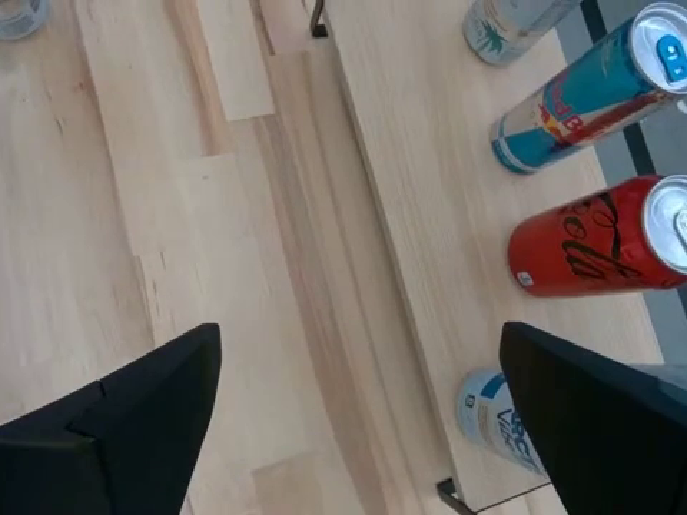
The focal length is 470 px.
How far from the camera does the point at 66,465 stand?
0.167 feet

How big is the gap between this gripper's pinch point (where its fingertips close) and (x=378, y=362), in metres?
0.273

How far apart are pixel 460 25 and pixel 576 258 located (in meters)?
0.219

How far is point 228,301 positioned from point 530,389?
28.5 centimetres

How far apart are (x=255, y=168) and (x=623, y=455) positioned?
1.105 feet

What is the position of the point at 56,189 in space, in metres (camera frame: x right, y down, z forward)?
(-0.214, -0.051, 0.334)

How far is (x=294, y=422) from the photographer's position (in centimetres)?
35.1

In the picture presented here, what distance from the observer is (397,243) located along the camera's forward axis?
1.135 feet

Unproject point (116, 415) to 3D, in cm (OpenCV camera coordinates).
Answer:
(-3.1, 2.2, 6.2)

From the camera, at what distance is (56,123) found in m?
0.341

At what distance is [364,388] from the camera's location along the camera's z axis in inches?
14.48

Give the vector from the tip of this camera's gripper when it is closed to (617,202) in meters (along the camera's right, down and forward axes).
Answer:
(0.145, -0.049, 0.152)

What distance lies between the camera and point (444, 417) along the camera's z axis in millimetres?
337

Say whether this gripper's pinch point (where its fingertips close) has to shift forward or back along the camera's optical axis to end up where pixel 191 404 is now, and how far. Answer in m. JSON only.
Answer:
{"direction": "back", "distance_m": 0.024}

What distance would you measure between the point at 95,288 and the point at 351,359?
200 millimetres

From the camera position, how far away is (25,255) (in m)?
0.322

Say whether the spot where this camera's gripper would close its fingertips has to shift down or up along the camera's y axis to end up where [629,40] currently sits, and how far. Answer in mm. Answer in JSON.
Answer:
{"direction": "up", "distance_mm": 133}

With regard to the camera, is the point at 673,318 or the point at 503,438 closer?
the point at 503,438

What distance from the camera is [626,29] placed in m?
0.254

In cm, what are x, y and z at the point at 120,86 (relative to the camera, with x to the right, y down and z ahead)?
(-17.5, -13.4, 35.6)

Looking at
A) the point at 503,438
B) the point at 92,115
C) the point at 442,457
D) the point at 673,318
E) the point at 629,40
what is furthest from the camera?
the point at 673,318

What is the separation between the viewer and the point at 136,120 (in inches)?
13.98

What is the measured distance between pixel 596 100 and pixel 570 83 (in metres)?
0.021

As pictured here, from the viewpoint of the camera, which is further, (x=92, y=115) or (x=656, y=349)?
(x=656, y=349)

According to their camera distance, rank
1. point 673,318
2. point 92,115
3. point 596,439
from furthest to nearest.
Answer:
1. point 673,318
2. point 92,115
3. point 596,439

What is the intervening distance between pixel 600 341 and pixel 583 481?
13.11 inches

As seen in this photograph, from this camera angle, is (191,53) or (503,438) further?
(191,53)
